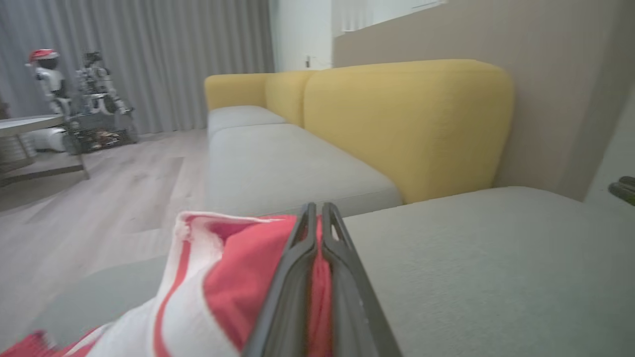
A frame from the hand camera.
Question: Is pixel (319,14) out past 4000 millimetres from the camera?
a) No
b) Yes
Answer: a

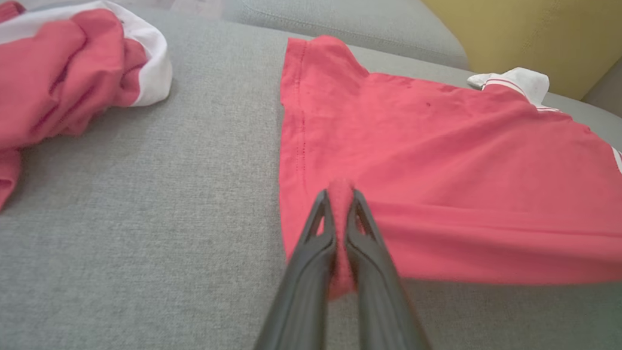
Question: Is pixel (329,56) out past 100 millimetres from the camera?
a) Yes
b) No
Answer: a

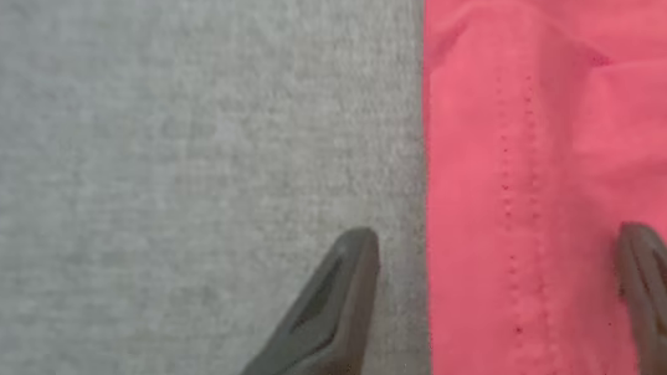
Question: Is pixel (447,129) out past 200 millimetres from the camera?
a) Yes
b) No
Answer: b

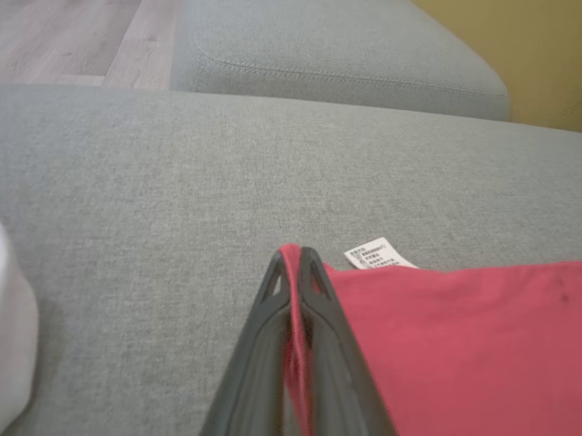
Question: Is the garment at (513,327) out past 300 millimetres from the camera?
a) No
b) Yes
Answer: a

